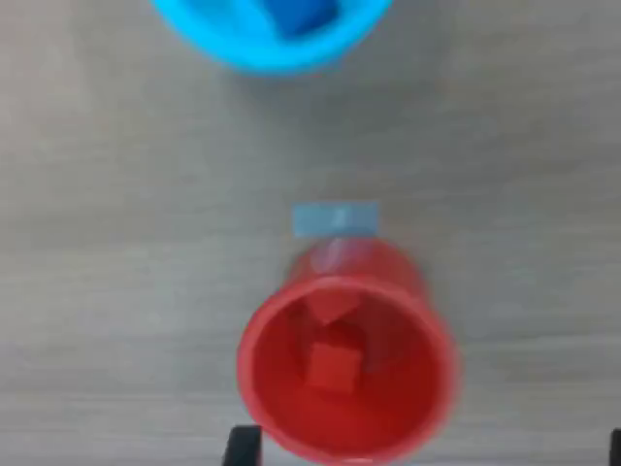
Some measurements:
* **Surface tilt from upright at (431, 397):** 9°
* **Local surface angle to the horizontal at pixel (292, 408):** 85°
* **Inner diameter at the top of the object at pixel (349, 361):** 84 mm
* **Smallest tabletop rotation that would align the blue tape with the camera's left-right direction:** 2°
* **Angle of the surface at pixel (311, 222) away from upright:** 90°
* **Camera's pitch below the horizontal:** 68°
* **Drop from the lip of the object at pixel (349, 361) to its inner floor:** 73 mm
